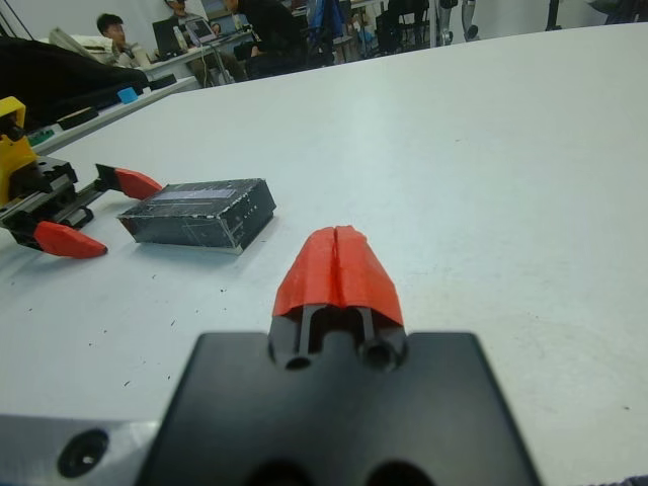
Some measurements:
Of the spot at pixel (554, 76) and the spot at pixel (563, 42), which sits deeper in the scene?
The spot at pixel (563, 42) is the farther one.
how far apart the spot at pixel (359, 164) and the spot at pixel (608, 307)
I get 19.6 centimeters.
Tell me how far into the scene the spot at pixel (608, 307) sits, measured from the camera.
About 12.0 centimeters.
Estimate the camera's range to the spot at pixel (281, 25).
Its depth is about 138.9 centimeters.
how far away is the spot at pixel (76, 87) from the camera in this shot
79.6 centimeters or so.
